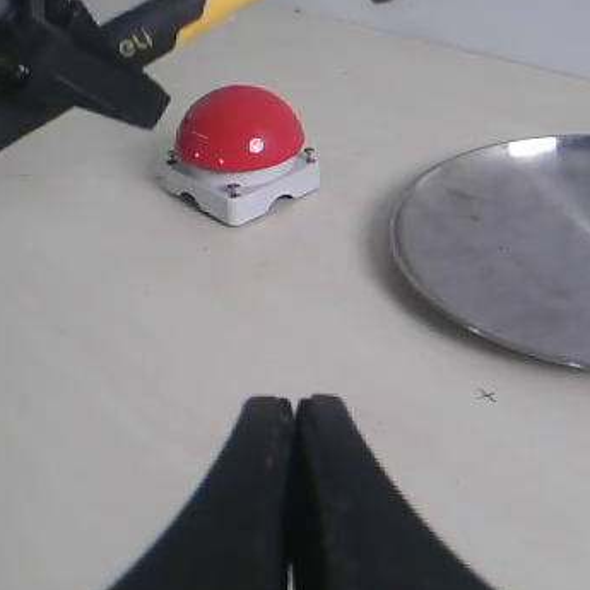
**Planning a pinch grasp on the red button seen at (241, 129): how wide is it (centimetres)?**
8.4 centimeters

